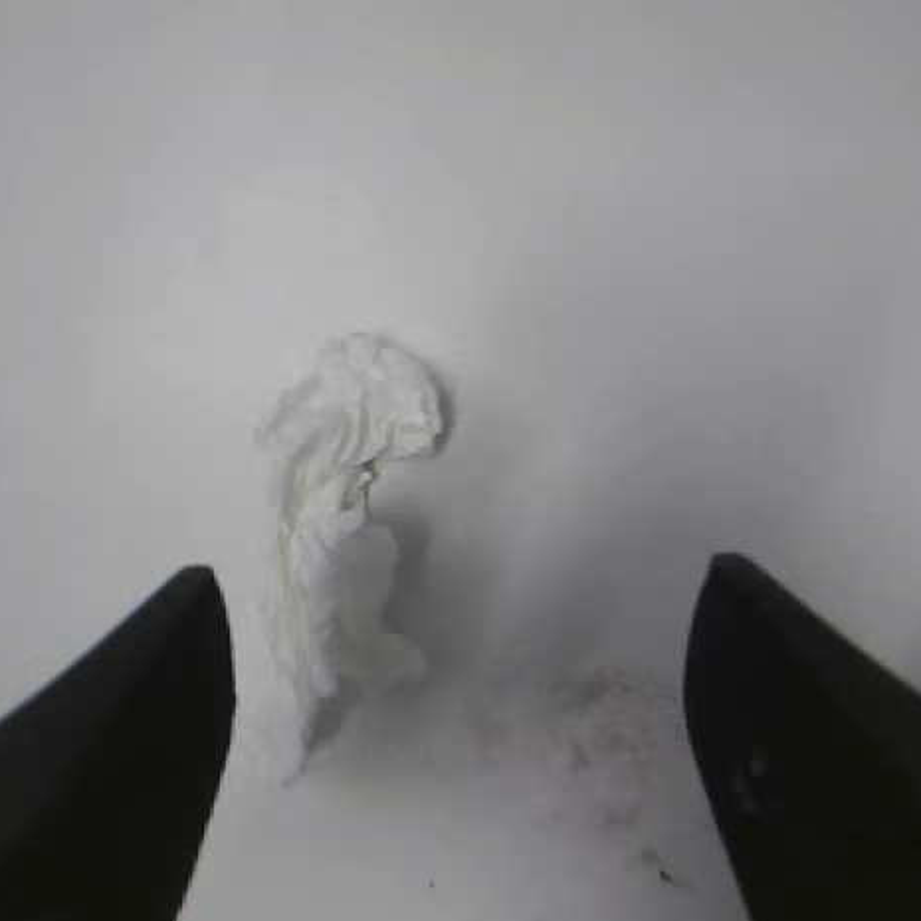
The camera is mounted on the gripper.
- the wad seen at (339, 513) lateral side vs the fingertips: left
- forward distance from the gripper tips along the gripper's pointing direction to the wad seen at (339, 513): 7.4 cm
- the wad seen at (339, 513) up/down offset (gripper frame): 2.2 cm down
